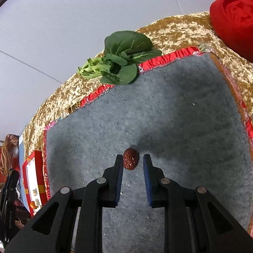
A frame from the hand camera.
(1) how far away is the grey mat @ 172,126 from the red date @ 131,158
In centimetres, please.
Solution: 6 centimetres
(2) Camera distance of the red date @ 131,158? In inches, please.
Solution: 6 inches
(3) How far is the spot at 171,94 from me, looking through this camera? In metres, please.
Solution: 0.14 metres
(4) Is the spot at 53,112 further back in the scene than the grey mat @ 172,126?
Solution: Yes
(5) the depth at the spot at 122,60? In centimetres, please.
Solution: 15 centimetres
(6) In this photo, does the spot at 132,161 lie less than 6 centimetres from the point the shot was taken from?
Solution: No
